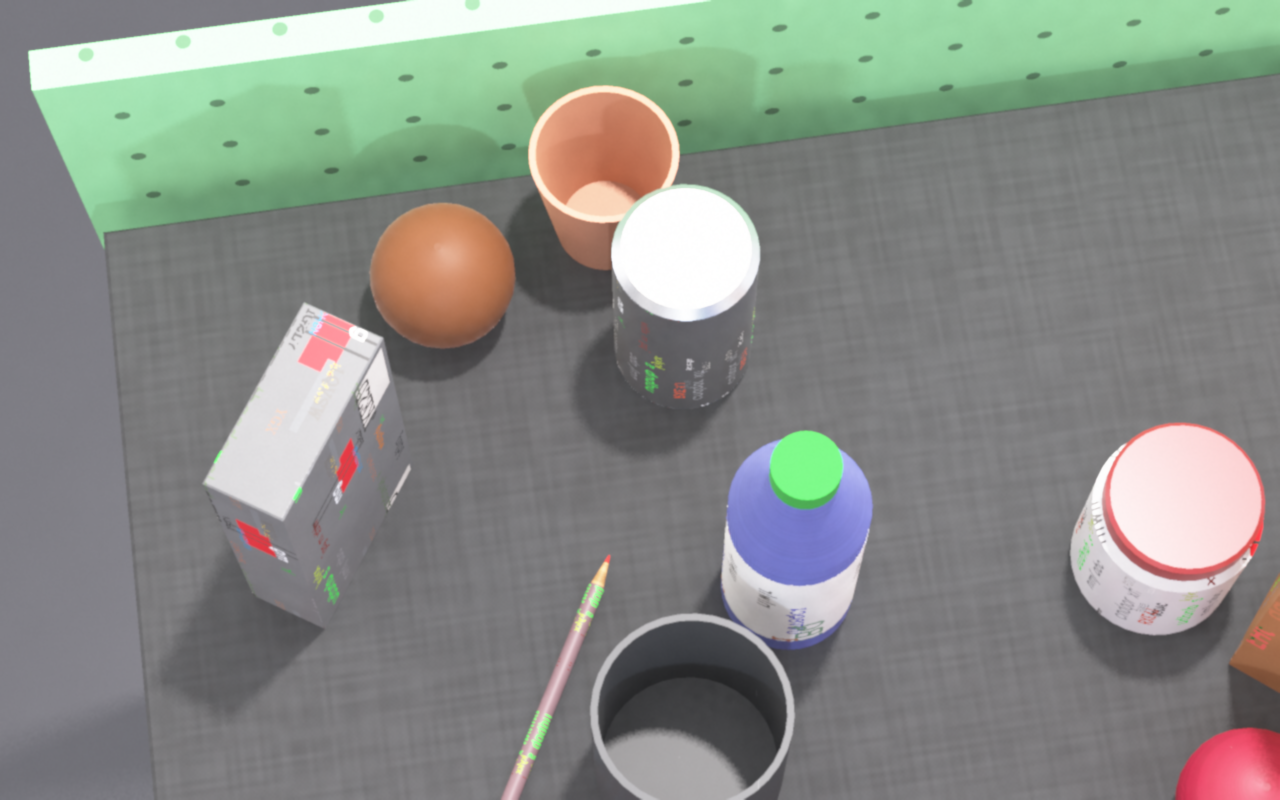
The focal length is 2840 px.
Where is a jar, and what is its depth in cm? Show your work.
Location: (1168, 528)
Opposite edges: (1092, 490), (1244, 566)
Size in pixels = sqrt((1244 - 1092)^2 + (566 - 490)^2) = 170 px
True size ≈ 7.4 cm
Depth = focal length * true size / size in pixels = 2840 * 7.4 / 170 = 123.6 cm
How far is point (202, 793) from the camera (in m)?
1.302
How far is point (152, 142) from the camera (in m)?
1.368
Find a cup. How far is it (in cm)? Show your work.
Location: (599, 165)
Opposite edges: (553, 225), (645, 97)
Size in pixels = sqrt((645 - 553)^2 + (225 - 97)^2) = 158 px
True size ≈ 7.4 cm
Depth = focal length * true size / size in pixels = 2840 * 7.4 / 158 = 133.0 cm
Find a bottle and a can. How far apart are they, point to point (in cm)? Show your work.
Bottle: at (794, 540), depth ≈ 119.8 cm
Can: at (684, 295), depth ≈ 125.5 cm
Gap across the image ≈ 11.5 cm
Depth gap = 125.5 - 119.8 = 5.7 cm
Total distance = sqrt(gap across the image^2 + depth gap^2) = sqrt(11.5^2 + 5.7^2) = 12.8 cm
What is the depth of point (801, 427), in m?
1.363
